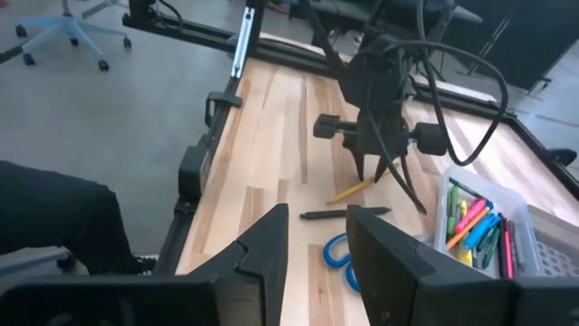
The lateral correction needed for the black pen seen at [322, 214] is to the right.
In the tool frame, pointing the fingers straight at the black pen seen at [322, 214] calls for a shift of 3.2 cm to the right and 14.7 cm down.
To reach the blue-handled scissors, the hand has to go right.
